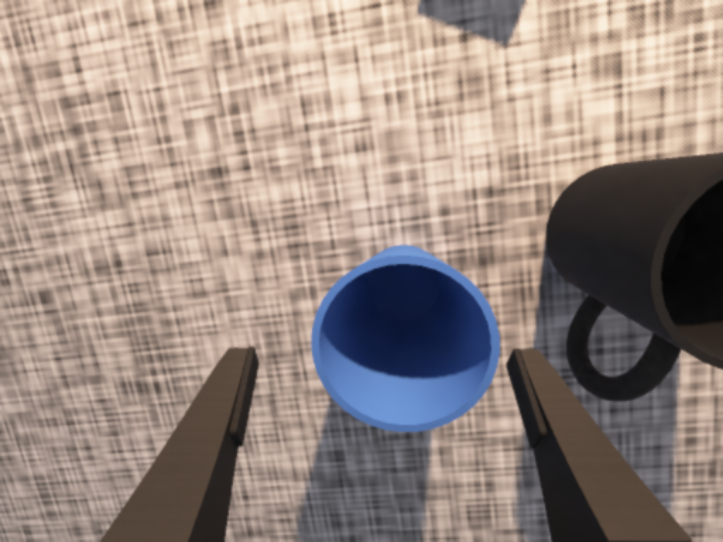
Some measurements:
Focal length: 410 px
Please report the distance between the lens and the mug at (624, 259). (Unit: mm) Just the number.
145
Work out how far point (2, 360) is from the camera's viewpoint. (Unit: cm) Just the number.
28.0
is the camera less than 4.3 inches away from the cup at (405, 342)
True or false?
False
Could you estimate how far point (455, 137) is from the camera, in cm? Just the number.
22.0
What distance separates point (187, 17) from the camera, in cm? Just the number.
22.2
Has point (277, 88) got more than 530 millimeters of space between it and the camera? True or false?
False
